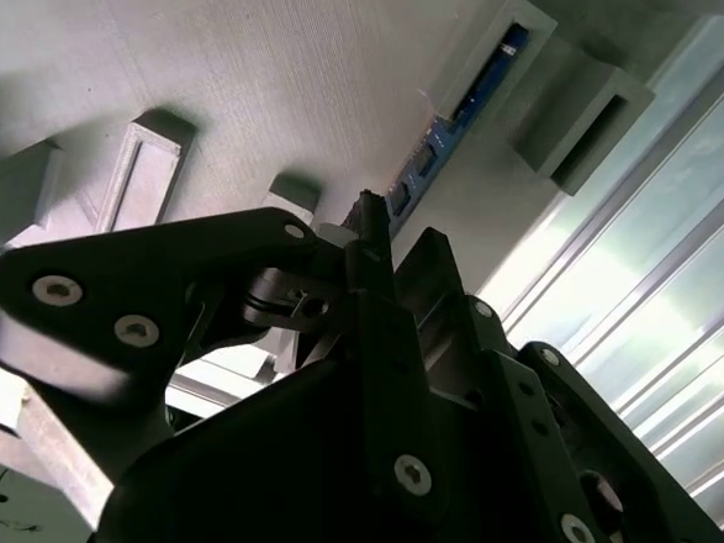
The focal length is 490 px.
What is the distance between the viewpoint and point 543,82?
154 millimetres

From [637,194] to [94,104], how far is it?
193 mm

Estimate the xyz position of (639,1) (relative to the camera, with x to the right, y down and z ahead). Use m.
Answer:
(0.083, -0.080, 0.144)

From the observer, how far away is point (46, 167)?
0.169m

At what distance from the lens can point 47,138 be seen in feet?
0.542

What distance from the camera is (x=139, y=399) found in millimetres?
70

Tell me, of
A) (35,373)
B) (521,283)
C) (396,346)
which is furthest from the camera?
(521,283)

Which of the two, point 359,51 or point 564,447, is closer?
point 564,447

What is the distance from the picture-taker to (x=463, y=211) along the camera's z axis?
0.587 feet

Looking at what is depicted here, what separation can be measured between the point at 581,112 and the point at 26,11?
0.166 meters

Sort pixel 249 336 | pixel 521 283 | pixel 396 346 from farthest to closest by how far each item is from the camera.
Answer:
pixel 521 283 > pixel 249 336 > pixel 396 346

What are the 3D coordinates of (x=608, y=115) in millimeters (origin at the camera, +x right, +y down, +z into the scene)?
(70, -45, 139)

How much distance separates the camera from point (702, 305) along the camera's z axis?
206 mm

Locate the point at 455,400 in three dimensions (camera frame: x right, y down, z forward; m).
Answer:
(0.018, 0.025, 0.095)

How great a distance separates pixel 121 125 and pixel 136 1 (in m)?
0.039

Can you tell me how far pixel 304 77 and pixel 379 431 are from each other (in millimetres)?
121

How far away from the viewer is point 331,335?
0.105 metres

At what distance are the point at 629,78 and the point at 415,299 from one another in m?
0.084

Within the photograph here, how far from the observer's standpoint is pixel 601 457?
0.327 ft

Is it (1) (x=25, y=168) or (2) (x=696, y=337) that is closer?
(1) (x=25, y=168)

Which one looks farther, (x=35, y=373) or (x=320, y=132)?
(x=320, y=132)

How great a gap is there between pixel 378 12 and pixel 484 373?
0.110 meters

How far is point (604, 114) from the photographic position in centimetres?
14.0
